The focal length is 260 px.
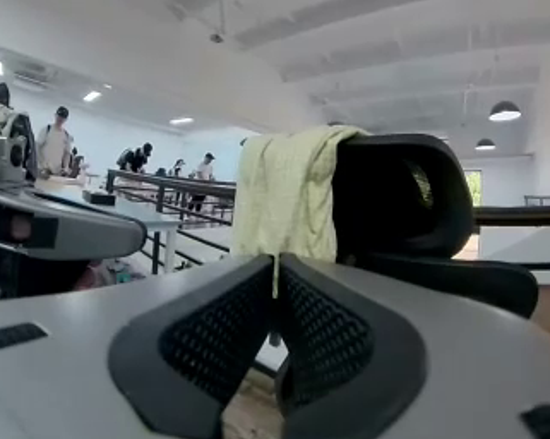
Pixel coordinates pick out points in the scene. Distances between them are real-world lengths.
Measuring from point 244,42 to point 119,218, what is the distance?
467.8cm

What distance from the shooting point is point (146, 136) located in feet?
16.088

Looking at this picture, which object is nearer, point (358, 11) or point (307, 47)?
point (358, 11)

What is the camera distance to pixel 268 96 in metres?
4.702

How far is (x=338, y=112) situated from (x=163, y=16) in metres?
4.329

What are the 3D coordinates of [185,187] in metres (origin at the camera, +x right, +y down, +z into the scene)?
(-0.791, -0.254, 2.251)

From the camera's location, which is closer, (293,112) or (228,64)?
(228,64)

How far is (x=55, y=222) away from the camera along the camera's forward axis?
0.133 metres

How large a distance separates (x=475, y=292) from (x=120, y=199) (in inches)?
106.70

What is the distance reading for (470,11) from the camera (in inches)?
84.41

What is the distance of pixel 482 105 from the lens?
4.138 m

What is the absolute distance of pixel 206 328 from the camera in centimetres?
8.3

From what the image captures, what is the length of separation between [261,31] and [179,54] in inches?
56.16

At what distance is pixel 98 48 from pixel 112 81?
525mm

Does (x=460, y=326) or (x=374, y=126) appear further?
(x=374, y=126)

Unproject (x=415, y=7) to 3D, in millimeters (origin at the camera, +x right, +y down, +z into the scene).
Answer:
(1928, -2661, 2367)

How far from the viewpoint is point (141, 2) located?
2631 mm

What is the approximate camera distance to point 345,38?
3.313m

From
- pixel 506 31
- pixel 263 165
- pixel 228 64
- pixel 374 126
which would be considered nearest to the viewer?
pixel 263 165

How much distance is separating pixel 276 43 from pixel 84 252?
15.097 ft

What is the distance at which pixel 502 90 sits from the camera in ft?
11.342

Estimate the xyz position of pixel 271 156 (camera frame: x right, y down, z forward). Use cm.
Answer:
(-0.4, -6.5, 26.7)

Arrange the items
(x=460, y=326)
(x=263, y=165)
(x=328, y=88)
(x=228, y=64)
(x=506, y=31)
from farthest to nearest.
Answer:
1. (x=328, y=88)
2. (x=228, y=64)
3. (x=506, y=31)
4. (x=263, y=165)
5. (x=460, y=326)
